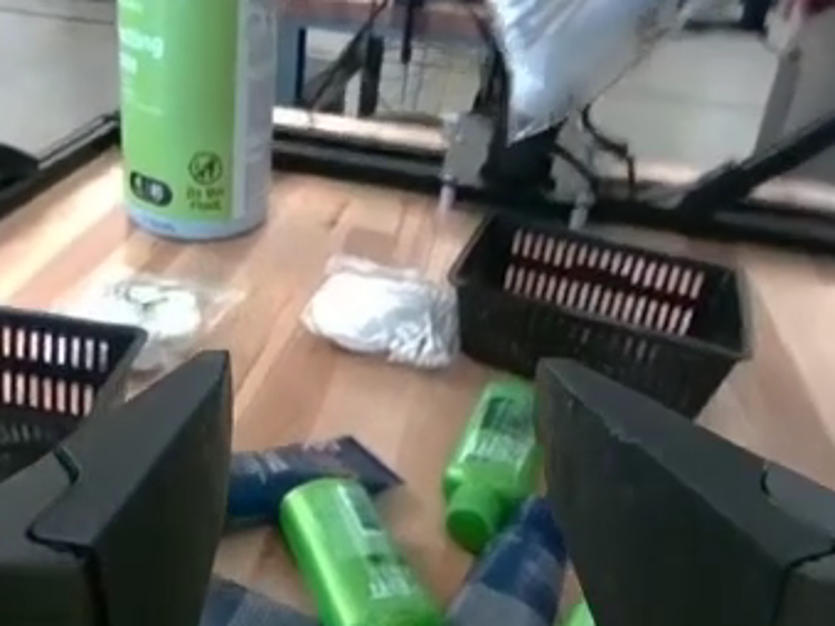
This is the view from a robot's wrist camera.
<question>Tell me the sideways offset of the thin dark-blue packet at pixel column 501, row 612 relative to the end effector. Roughly is fine.</question>
<answer>6 cm right</answer>
<question>Distance from the jaw tips to the thin dark-blue packet at pixel column 501, row 612 along the approach axis? Roughly is fine.</question>
<answer>13 cm</answer>
